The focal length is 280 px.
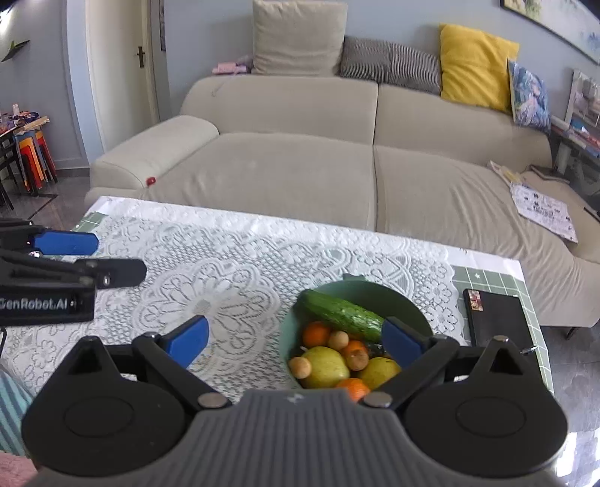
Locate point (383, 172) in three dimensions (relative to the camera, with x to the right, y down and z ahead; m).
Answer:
(0.295, -0.269, 0.893)

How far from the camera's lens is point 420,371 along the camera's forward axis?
0.224ft

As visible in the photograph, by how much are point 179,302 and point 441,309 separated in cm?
47.2

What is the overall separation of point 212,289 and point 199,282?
33 mm

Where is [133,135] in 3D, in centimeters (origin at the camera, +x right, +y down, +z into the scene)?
(-172.5, -124.6, 244.6)

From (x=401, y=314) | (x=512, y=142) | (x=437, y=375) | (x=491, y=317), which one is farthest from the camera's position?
(x=512, y=142)

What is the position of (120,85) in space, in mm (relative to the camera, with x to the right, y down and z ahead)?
(-1712, -1627, 1987)

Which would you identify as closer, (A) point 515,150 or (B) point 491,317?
(B) point 491,317

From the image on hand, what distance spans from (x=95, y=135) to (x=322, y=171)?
88.79 inches

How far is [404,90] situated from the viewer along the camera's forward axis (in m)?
1.07

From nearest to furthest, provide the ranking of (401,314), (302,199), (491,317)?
(401,314)
(491,317)
(302,199)

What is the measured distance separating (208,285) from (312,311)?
236 millimetres

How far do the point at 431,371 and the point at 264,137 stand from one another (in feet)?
3.95

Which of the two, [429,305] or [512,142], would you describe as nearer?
[429,305]

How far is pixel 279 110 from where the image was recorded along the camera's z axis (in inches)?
47.12

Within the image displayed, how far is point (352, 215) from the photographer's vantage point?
714mm

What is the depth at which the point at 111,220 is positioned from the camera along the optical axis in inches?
26.39

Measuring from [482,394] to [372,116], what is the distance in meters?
1.29

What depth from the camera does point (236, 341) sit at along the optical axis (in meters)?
0.41

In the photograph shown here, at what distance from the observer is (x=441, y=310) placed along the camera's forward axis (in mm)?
455

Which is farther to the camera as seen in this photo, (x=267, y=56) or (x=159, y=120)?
(x=159, y=120)

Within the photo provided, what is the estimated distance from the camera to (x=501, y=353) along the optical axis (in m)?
0.07

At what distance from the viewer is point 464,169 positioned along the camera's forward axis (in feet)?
3.06
